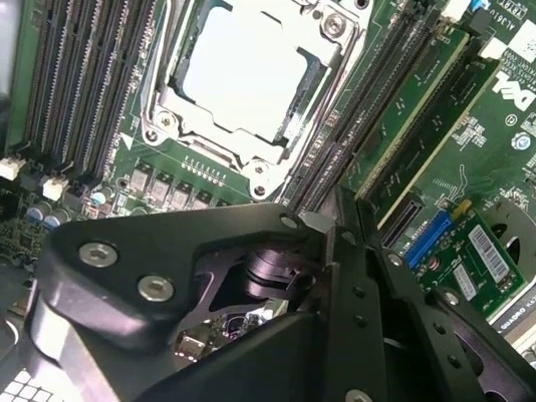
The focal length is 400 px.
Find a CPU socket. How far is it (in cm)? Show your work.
Location: (255, 74)
Edges: (176, 26), (330, 106)
Size in the image = √((330 - 176)² + (106 - 26)²) = 174 px
Real size ≈ 6.9 cm
Depth = focal length · real size / size in the image = 400 · 6.9 / 174 = 15.9 cm
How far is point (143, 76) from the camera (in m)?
0.171
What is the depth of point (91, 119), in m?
0.181
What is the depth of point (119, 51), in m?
0.165
